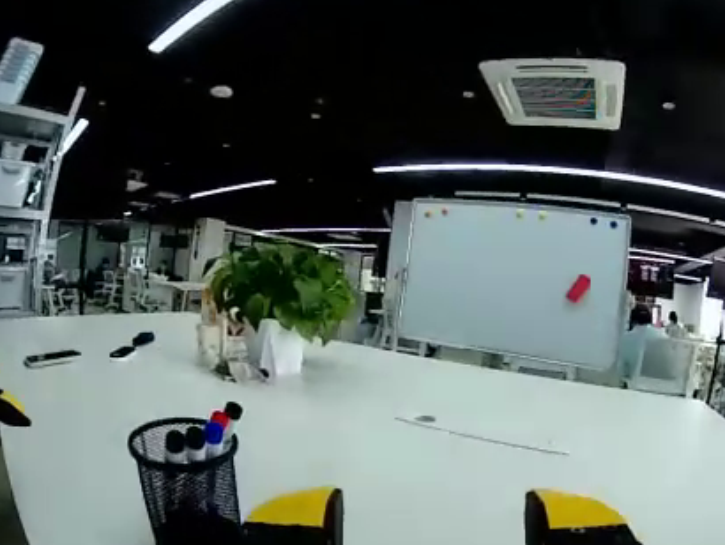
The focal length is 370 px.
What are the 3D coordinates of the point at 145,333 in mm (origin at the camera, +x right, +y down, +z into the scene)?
(-715, 169, 1059)

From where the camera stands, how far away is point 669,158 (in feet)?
8.862

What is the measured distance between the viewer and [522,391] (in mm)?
813

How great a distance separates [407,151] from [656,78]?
2830 mm

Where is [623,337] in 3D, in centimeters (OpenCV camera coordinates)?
(93.2, 20.9, 109.0)

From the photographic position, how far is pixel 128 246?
17.672ft

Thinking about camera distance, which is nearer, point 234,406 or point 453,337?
point 234,406

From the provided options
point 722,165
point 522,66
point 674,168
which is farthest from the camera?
point 674,168

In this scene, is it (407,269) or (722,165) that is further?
(722,165)

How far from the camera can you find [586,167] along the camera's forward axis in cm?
353.8

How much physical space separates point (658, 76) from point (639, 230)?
12.088 feet

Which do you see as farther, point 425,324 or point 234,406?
point 425,324

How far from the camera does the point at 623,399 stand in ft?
2.450

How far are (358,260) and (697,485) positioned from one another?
5.292m

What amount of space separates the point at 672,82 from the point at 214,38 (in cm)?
339.8

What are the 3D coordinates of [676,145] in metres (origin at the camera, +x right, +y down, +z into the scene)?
(2.864, -1.362, 2.463)

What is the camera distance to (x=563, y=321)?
121.7cm

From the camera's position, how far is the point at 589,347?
3.779 feet

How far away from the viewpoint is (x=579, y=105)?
2188 millimetres

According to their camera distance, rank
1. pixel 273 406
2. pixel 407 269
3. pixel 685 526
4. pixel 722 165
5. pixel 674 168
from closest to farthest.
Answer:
pixel 685 526, pixel 273 406, pixel 407 269, pixel 722 165, pixel 674 168

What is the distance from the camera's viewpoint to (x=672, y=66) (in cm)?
158.0

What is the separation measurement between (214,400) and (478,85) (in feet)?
9.674

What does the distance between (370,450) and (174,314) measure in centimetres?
164.2
